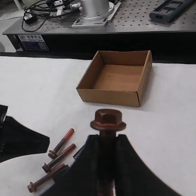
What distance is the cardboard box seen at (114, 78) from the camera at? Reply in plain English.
The scene depth at the cardboard box seen at (114, 78) is 20.5 inches.

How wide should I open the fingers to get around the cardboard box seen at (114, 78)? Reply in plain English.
In reality, the cardboard box seen at (114, 78) is 6.1 inches wide.

